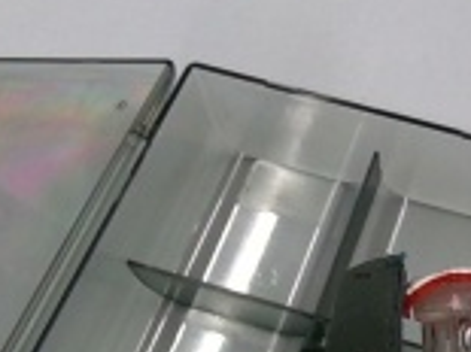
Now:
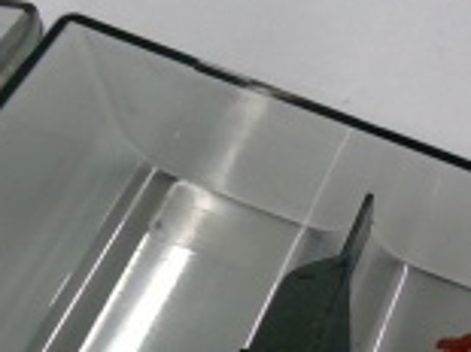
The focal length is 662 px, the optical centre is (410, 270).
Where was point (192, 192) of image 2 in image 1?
[267, 168]
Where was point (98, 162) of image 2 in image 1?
[209, 153]
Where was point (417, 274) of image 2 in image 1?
[414, 205]
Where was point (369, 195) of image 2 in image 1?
[376, 152]
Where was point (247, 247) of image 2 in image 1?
[305, 198]
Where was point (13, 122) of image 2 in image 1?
[166, 129]
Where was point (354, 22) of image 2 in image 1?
[365, 45]
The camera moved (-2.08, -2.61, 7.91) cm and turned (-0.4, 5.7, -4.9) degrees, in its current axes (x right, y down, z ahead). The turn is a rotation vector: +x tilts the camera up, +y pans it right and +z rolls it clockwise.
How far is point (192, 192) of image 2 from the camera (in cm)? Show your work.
Match in image 1: (267, 168)
Lens distortion: small
With the camera's turn undone = (267, 168) rotated by (0.4, -5.7, 4.9) degrees = (206, 145)
Disparity in y = 145 - 192 = -47 px
Pixels from centre = 145 - 270 = -125 px
Depth = (focal length * move down - pixels from centre * move ahead) / disparity = (662 * (-2.61) - (-125) * 7.91) / (-47) = (-1727.82 - (-988.75)) / (-47) = -739.07 / (-47) = 15.7 cm
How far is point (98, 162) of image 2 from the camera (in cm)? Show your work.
Match in image 1: (209, 153)
Lens distortion: small
With the camera's turn undone = (209, 153) rotated by (0.4, -5.7, 4.9) degrees = (146, 124)
Disparity in x = 146 - 98 = 48 px
Pixels from centre = 146 - 410 = -264 px
Depth = (focal length * move right - pixels from centre * move ahead) / disparity = (662 * (-2.08) - (-264) * 7.91) / 48 = (-1376.96 - (-2088.24)) / 48 = 711.28 / 48 = 14.8 cm
